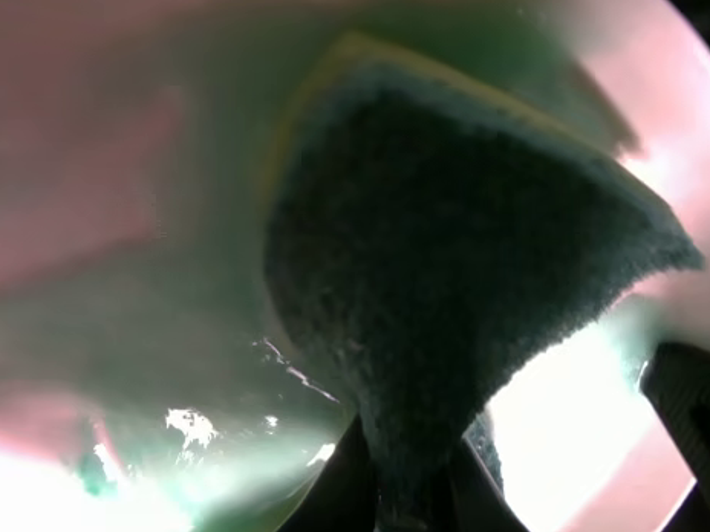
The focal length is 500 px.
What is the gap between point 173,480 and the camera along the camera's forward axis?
0.109 m

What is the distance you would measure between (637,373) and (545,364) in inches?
1.05

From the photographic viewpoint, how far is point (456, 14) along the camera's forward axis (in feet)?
0.250

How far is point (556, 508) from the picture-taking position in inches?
5.59

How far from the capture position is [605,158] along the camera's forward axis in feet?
0.313

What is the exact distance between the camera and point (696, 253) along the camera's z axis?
4.24 inches

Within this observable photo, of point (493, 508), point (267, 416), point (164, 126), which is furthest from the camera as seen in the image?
point (267, 416)

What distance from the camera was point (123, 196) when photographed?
0.085 m

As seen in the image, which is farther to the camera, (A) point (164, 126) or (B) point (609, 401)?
(B) point (609, 401)

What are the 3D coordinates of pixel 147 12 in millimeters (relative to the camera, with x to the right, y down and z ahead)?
(-28, -34, 69)

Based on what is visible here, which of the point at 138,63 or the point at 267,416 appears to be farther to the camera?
the point at 267,416

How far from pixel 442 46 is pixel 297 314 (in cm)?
5.3

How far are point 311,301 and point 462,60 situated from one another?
0.049m

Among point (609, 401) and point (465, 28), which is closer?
point (465, 28)

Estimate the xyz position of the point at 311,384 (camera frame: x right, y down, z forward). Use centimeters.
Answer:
(-0.9, 2.4, 10.3)

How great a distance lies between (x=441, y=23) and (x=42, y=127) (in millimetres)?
62

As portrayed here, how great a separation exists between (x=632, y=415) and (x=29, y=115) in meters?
0.146

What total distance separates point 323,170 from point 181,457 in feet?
0.226

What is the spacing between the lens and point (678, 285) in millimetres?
110

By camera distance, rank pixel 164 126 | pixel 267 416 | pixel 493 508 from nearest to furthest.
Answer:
pixel 493 508, pixel 164 126, pixel 267 416

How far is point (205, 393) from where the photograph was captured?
10.3cm

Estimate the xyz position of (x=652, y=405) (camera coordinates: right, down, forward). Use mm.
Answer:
(74, 35, 117)

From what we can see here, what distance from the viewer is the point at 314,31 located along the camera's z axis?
0.075 meters
